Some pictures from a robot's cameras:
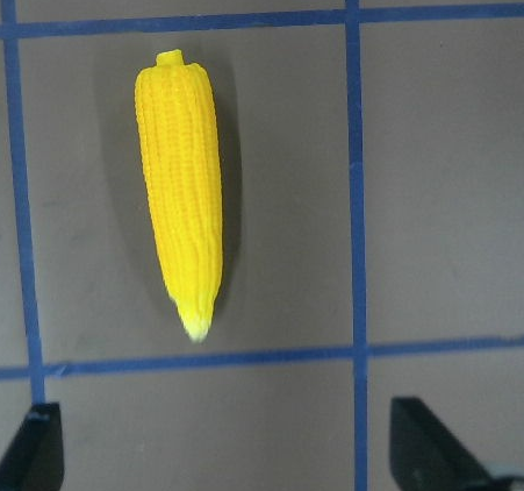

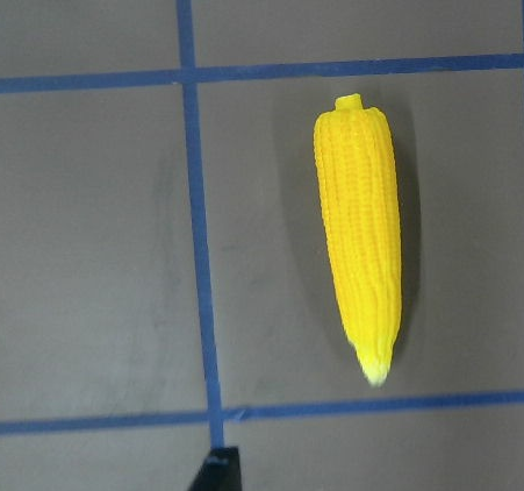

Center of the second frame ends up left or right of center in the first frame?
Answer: left
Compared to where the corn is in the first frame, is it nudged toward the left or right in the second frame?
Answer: right
